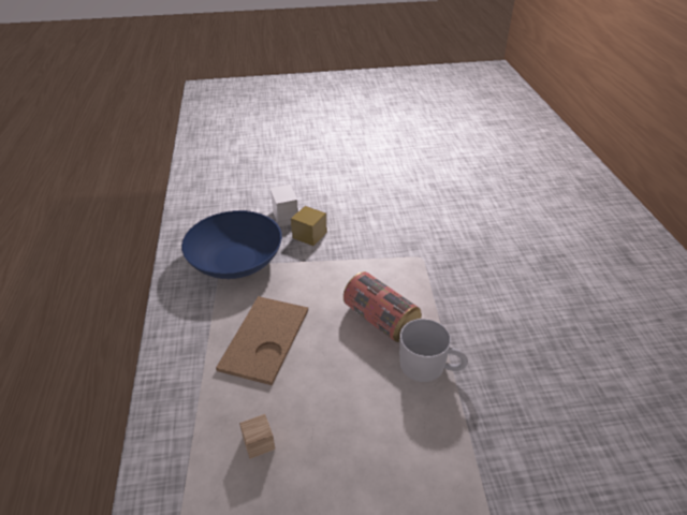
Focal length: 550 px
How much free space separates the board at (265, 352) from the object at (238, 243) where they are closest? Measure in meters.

about 0.042 m

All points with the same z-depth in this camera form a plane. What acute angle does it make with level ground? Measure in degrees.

about 49 deg

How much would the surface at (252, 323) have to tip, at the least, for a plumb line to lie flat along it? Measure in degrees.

about 90 deg

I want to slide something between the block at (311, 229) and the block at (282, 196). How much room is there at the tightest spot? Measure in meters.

about 0.017 m

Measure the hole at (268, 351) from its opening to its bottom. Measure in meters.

about 0.007 m

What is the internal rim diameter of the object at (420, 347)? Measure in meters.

about 0.071 m

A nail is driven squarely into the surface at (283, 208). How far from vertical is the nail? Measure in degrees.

about 90 deg

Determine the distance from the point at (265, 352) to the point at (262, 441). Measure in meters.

about 0.175 m

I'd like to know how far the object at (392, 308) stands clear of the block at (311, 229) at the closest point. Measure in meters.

about 0.162 m

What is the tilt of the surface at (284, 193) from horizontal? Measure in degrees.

about 0 deg

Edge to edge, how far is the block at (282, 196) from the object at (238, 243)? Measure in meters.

about 0.035 m

